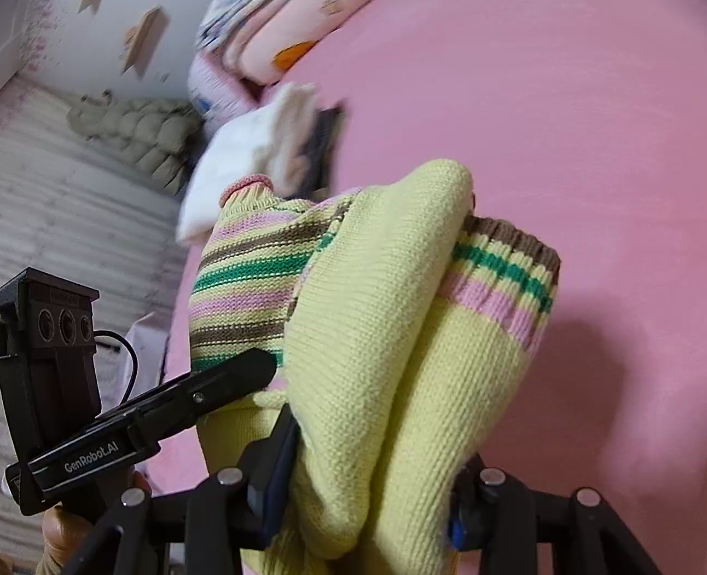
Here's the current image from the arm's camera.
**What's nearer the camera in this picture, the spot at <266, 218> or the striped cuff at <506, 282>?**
The striped cuff at <506, 282>.

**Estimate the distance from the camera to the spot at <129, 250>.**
About 168.5 centimetres.

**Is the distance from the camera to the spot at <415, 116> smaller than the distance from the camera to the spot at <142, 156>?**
Yes.

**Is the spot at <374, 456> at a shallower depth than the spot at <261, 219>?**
Yes.

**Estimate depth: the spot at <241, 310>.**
About 14.1 centimetres.

